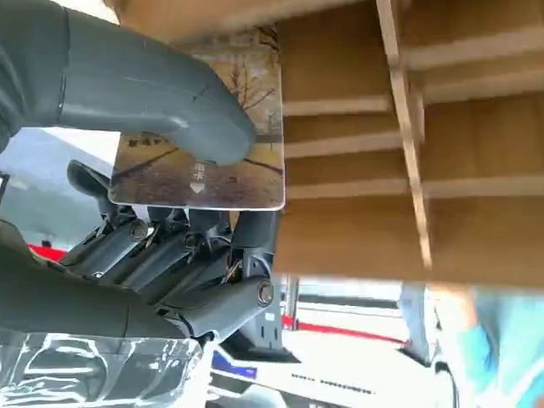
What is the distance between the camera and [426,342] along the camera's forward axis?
3.171 m

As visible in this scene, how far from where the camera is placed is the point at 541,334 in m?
0.726

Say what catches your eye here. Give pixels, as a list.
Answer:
- picture-printed card (231,185)

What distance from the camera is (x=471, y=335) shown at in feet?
2.442

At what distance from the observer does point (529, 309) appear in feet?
2.450

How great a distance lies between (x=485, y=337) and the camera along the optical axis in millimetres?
766

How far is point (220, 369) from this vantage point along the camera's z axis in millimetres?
8269

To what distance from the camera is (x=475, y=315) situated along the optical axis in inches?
29.76
